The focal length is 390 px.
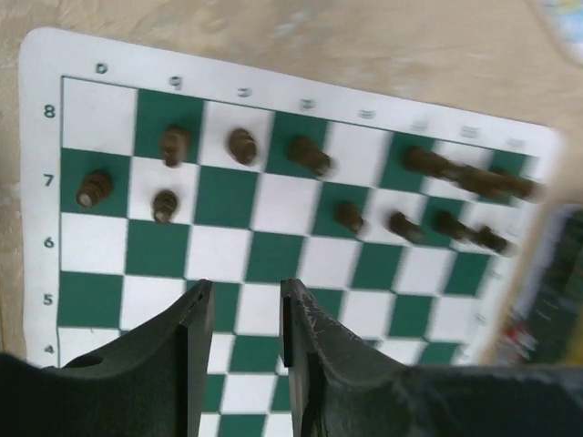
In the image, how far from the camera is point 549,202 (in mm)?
291

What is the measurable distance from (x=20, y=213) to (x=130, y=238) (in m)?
0.060

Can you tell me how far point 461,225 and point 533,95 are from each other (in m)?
0.096

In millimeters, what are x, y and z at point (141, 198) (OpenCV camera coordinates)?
(-87, -11, 223)

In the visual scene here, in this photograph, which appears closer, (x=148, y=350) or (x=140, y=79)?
(x=148, y=350)

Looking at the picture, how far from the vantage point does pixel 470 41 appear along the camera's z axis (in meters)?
0.238

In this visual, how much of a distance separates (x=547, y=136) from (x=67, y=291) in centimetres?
32.7

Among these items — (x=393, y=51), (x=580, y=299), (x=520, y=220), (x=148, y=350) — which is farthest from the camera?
(x=520, y=220)

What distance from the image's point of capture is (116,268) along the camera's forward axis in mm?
232

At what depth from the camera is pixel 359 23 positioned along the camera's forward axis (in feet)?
0.721

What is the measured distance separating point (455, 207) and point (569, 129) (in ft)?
0.307

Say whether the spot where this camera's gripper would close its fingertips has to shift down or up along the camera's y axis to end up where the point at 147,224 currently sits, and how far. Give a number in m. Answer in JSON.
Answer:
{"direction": "up", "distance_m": 0.023}

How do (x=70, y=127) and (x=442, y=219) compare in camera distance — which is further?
(x=442, y=219)

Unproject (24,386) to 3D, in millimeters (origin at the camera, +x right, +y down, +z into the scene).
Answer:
(-26, 16, 37)

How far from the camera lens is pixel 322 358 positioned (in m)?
0.075

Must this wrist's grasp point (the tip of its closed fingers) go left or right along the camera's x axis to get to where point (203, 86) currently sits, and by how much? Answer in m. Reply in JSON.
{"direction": "left", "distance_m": 0.033}

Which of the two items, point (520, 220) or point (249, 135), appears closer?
point (249, 135)

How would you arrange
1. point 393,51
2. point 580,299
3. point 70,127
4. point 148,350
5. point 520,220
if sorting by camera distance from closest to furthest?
point 148,350 → point 70,127 → point 393,51 → point 580,299 → point 520,220

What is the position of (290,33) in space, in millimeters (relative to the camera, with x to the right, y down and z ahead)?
(-1, -101, 213)

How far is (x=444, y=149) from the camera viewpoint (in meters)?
0.257

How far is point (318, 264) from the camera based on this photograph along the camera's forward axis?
10.36 inches

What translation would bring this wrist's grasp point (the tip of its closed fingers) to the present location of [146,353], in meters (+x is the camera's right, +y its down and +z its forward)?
(-0.014, 0.000, -0.072)

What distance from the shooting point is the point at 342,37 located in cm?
22.0

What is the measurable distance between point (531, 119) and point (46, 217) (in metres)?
0.308

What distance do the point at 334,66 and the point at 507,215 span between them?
0.167 m

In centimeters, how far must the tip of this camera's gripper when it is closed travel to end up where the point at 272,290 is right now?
11.7

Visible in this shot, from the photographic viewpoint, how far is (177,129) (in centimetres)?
20.5
